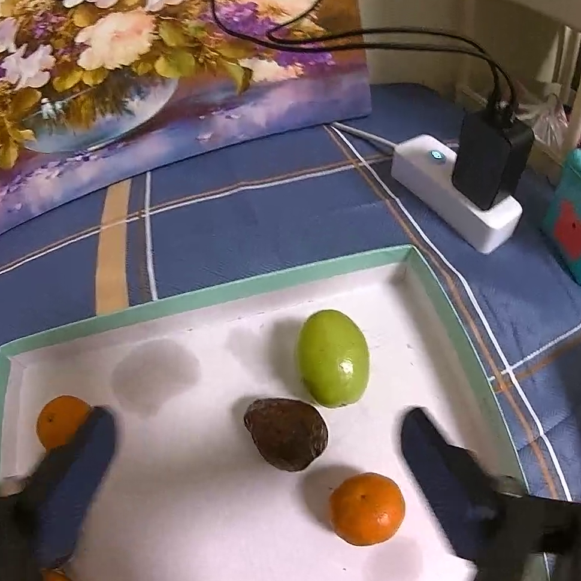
d(the flower painting located at (101, 76), the black charger located at (493, 159)) (m) ... 0.329
the green fruit located at (331, 359) depth estimate (m) ... 0.170
deeper of the flower painting and the brown fruit located at (286, 435) ... flower painting
estimated width of the brown fruit located at (286, 435) (m) ... 0.034
camera depth of the black charger (m) ... 0.186
